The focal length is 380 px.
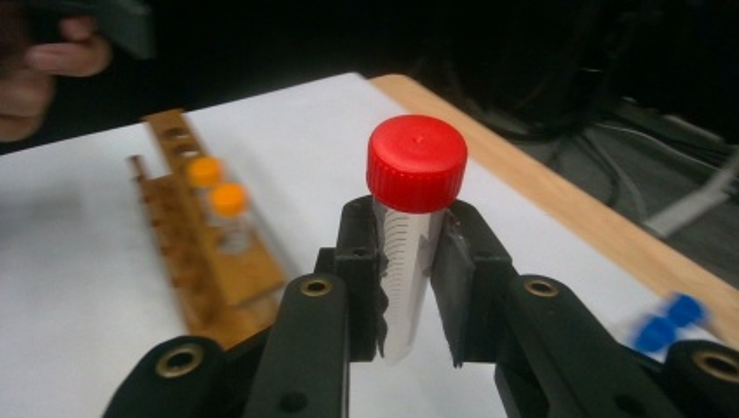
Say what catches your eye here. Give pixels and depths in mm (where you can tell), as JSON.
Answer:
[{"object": "wooden rack", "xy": [208, 262]}, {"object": "tube", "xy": [410, 262], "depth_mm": 82}]

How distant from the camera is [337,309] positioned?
63mm

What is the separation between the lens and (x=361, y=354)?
0.271 ft

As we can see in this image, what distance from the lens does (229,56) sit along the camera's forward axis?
107.2 centimetres

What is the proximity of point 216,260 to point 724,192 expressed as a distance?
184.3 cm

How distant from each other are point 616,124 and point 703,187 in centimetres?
45.4

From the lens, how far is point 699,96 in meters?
1.646

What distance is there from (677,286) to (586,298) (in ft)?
0.384

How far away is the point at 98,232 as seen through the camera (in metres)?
0.363

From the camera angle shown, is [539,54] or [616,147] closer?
[539,54]

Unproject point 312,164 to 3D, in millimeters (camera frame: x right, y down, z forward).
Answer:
(-67, -52, 453)

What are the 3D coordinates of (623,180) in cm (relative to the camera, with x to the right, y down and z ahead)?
(99.7, -11.0, 147.6)

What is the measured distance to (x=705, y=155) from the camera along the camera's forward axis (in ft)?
5.191

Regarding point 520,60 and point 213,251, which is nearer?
point 213,251

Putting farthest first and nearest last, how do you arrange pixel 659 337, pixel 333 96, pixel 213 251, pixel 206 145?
pixel 333 96 → pixel 206 145 → pixel 213 251 → pixel 659 337

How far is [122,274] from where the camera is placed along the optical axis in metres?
0.330

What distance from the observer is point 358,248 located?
0.246 feet

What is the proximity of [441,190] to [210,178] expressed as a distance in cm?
20.8
